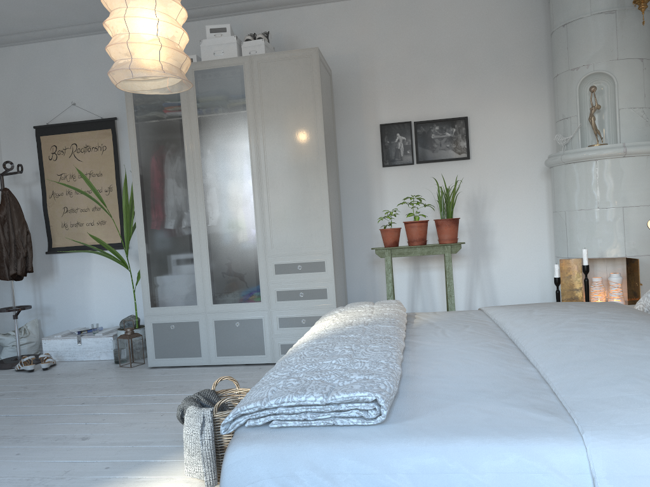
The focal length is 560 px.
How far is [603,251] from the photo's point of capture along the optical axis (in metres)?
3.60

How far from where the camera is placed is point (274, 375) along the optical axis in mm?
1482

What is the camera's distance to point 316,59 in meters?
3.83

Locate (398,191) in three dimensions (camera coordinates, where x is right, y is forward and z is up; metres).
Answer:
(0.59, 4.53, 0.50)

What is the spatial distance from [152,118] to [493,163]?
452 centimetres

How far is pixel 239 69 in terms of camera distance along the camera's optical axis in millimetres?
6940

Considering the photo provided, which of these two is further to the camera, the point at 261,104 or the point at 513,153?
the point at 513,153

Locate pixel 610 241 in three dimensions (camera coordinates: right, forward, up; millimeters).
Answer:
(1812, 3574, 80)

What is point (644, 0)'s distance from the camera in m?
3.36

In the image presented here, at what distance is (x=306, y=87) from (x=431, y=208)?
1406mm

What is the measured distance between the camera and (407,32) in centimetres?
444

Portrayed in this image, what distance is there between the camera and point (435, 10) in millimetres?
4395

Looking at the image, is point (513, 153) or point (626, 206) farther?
point (513, 153)

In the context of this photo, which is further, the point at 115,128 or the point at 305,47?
the point at 115,128

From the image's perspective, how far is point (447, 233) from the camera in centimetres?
396

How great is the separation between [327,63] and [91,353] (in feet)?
9.97

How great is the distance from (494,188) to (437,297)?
97 centimetres

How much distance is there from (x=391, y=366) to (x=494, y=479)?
1.39ft

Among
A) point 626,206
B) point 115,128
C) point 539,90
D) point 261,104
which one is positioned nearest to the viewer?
point 626,206

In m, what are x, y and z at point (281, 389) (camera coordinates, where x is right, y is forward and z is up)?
(-0.10, 1.30, -0.31)

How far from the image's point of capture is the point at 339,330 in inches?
74.2

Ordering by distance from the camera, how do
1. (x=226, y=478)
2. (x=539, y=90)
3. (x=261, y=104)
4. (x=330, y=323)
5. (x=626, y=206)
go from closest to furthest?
(x=226, y=478) < (x=330, y=323) < (x=626, y=206) < (x=261, y=104) < (x=539, y=90)

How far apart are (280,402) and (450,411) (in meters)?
0.37
